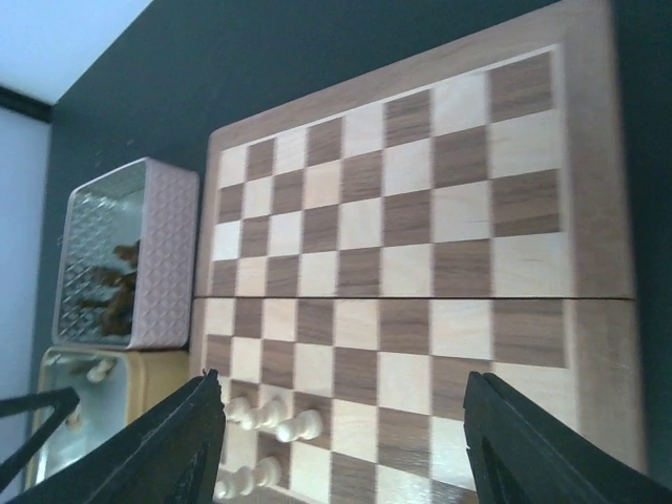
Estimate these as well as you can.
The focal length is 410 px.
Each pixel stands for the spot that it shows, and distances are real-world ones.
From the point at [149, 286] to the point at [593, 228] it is 13 inches.
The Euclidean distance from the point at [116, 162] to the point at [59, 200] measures 7 inches.
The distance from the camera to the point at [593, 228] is 7 inches.
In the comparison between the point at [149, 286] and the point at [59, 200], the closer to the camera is the point at [149, 286].
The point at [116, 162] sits 20 inches from the camera.
